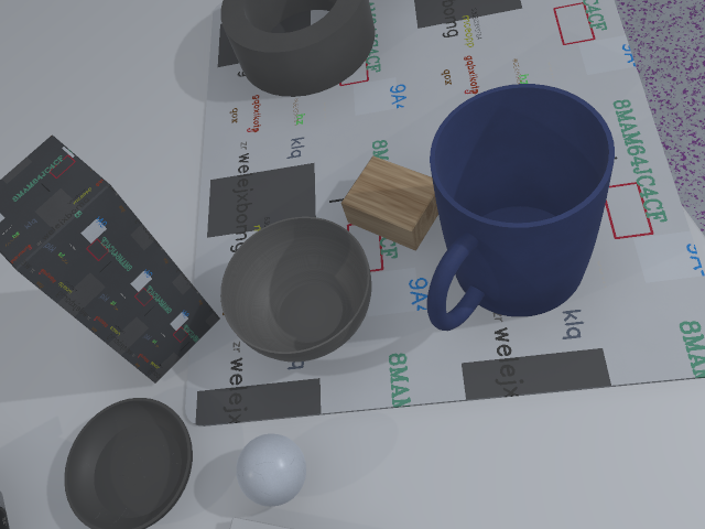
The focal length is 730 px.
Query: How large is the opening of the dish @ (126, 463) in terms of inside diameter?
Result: 0.08 m
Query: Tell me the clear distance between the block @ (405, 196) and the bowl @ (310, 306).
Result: 0.03 m
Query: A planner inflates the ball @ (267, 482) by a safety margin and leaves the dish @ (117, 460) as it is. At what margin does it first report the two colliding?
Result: 0.03 m
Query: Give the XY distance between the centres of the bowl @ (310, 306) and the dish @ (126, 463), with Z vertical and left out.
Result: 0.14 m
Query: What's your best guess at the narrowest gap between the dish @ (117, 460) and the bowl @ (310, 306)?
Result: 0.06 m
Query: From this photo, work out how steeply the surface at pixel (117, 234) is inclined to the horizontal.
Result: 90 deg
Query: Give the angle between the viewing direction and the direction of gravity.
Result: 31 deg
